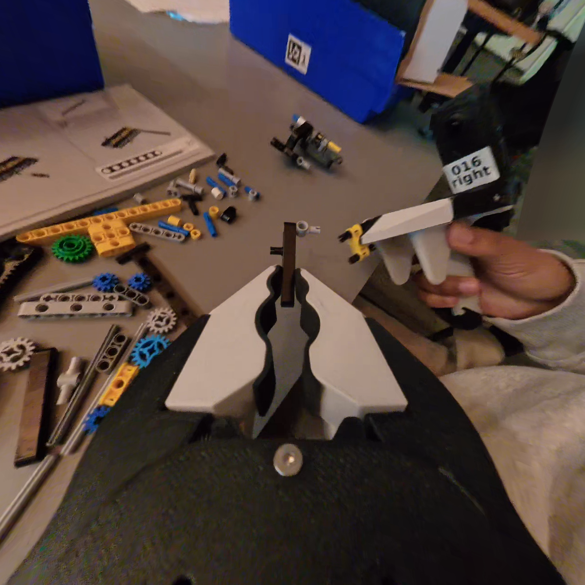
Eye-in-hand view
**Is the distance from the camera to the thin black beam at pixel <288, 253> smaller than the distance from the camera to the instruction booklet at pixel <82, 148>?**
yes

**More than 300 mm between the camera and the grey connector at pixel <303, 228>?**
no

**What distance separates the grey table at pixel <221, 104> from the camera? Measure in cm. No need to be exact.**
30 cm

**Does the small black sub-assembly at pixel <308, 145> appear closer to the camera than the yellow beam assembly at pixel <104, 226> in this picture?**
no

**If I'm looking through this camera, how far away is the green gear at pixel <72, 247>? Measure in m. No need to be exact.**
0.17 m

